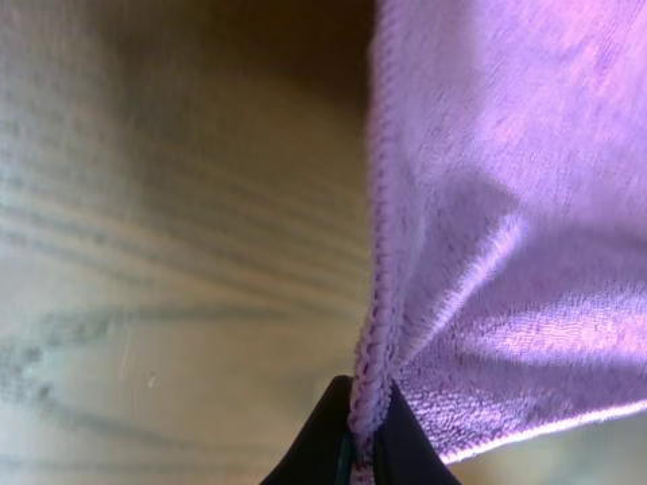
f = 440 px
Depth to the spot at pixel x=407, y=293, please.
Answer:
Roughly 7.6in
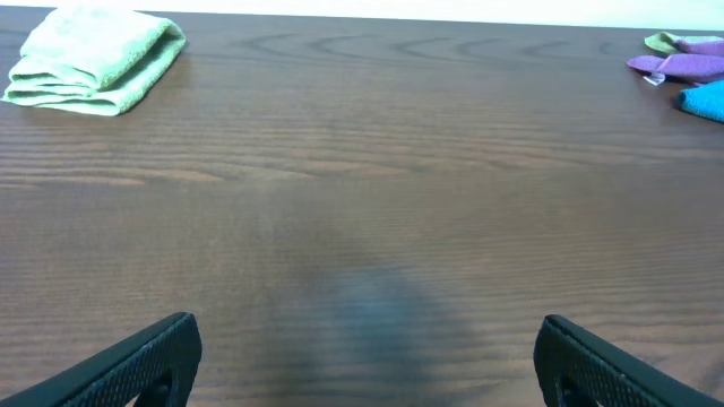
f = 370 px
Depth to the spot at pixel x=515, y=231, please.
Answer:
Roughly 11.7in
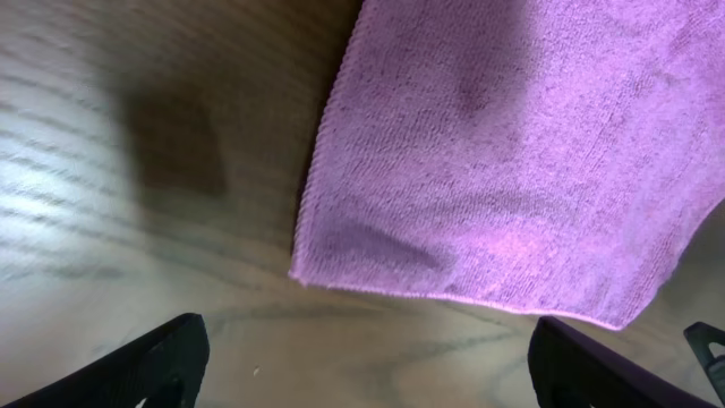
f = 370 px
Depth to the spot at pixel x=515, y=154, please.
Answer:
Roughly 6.8in
